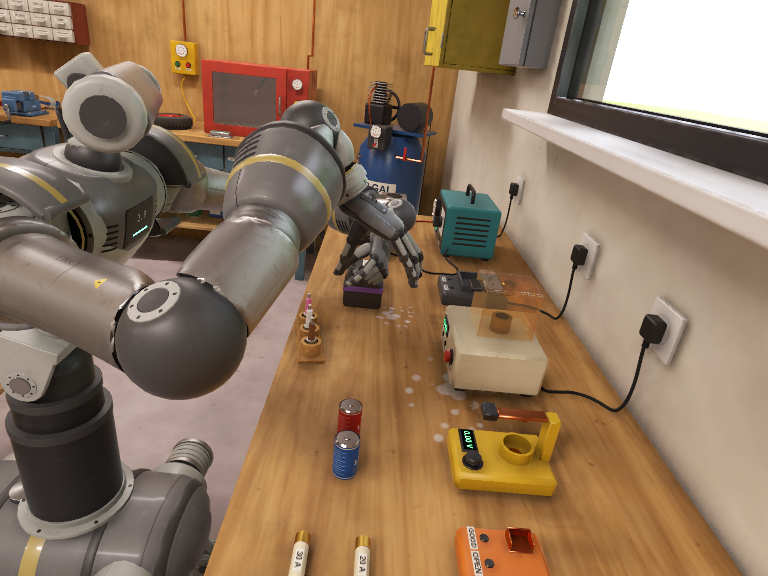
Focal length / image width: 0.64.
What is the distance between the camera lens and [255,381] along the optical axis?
2.32 metres

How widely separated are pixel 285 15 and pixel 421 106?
1131 mm

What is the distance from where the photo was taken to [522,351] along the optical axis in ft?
2.81

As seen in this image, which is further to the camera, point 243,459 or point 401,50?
point 401,50

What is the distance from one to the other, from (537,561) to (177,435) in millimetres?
1732

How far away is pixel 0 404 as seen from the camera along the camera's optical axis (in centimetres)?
200.9

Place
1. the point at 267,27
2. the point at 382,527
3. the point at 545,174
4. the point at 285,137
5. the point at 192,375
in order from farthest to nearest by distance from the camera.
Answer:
the point at 267,27 → the point at 545,174 → the point at 382,527 → the point at 285,137 → the point at 192,375

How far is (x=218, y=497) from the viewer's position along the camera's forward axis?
1708 millimetres

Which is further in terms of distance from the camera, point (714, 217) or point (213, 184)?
point (213, 184)

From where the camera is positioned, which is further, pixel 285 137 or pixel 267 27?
pixel 267 27

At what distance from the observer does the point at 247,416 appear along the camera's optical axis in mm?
2096

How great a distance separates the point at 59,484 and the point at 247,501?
18.51 inches

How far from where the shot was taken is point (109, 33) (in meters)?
3.31

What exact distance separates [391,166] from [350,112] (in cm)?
70.0

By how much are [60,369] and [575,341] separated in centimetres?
99.9

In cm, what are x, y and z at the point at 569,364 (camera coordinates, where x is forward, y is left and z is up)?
(100.9, -37.8, -15.6)

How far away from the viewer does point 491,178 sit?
213.1 cm

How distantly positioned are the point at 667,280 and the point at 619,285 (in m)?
0.15

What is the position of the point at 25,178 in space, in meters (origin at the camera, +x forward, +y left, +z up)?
(0.528, 0.382, 0.117)

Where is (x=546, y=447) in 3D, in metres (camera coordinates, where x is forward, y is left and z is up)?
(0.690, -0.226, -0.222)

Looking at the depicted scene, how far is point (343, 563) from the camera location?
1.842 feet

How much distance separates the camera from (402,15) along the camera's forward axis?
3.26m

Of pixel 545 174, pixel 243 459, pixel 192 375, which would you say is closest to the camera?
pixel 192 375
